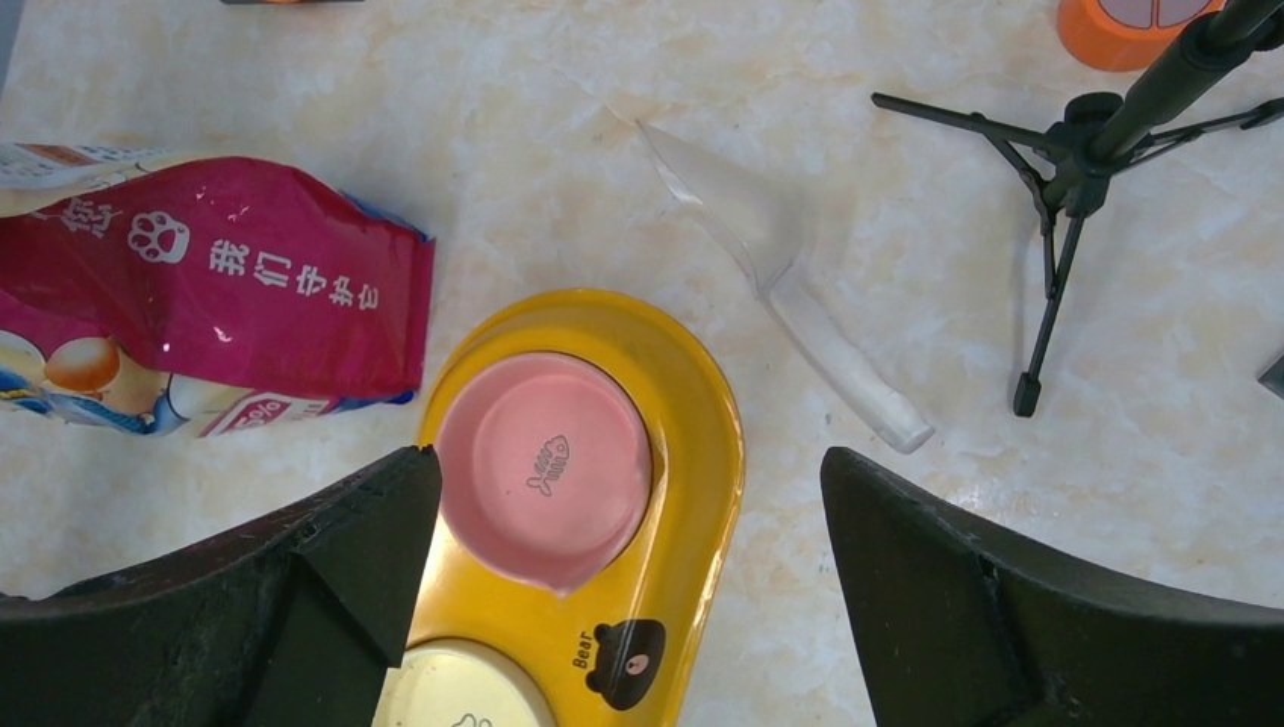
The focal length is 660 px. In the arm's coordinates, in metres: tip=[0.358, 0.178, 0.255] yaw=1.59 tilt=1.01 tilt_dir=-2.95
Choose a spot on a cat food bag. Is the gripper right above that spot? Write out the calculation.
Cat food bag: at (215, 291)
Spot straight below the gripper: (739, 453)
Gap right in the image ≈ -0.228 m
Gap up in the image ≈ 0.073 m
Image right, in the arm's axes = (cos(yaw), sin(yaw)) = (cos(1.59), sin(1.59)) = (-0.019, 1.000)
Image up, in the arm's axes = (-sin(yaw), cos(yaw)) = (-1.000, -0.019)
Move = gap right · image right + gap up · image up = -0.228 · (-0.019, 1.000) + 0.073 · (-1.000, -0.019) = (-0.069, -0.229) m
Goal = tip + move = (0.358, 0.178) + (-0.069, -0.229) = (0.289, -0.051) m
Length of the move = √((-0.069)² + (-0.229)²) = 0.239 m
Lined up (within 0.02 m)? 0.239 ≥ 0.02, so no
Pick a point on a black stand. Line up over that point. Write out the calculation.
Black stand: at (1098, 143)
Spot straight below the gripper: (739, 453)
Gap right in the image ≈ 0.157 m
Gap up in the image ≈ 0.127 m
Image right, in the arm's axes = (cos(yaw), sin(yaw)) = (cos(1.59), sin(1.59)) = (-0.019, 1.000)
Image up, in the arm's axes = (-sin(yaw), cos(yaw)) = (-1.000, -0.019)
Move = gap right · image right + gap up · image up = 0.157 · (-0.019, 1.000) + 0.127 · (-1.000, -0.019) = (-0.130, 0.155) m
Goal = tip + move = (0.358, 0.178) + (-0.130, 0.155) = (0.228, 0.333) m
Length of the move = √((-0.130)² + 0.155²) = 0.202 m
Lined up before moving (within 0.02 m)? 0.202 ≥ 0.02, so no
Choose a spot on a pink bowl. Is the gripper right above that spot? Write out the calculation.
Pink bowl: at (541, 435)
Spot straight below the gripper: (739, 453)
Gap right in the image ≈ -0.116 m
Gap up in the image ≈ 0.009 m
Image right, in the arm's axes = (cos(yaw), sin(yaw)) = (cos(1.59), sin(1.59)) = (-0.019, 1.000)
Image up, in the arm's axes = (-sin(yaw), cos(yaw)) = (-1.000, -0.019)
Move = gap right · image right + gap up · image up = -0.116 · (-0.019, 1.000) + 0.009 · (-1.000, -0.019) = (-0.007, -0.116) m
Goal = tip + move = (0.358, 0.178) + (-0.007, -0.116) = (0.351, 0.062) m
Length of the move = √((-0.007)² + (-0.116)²) = 0.116 m
Lined up (within 0.02 m)? 0.116 ≥ 0.02, so no
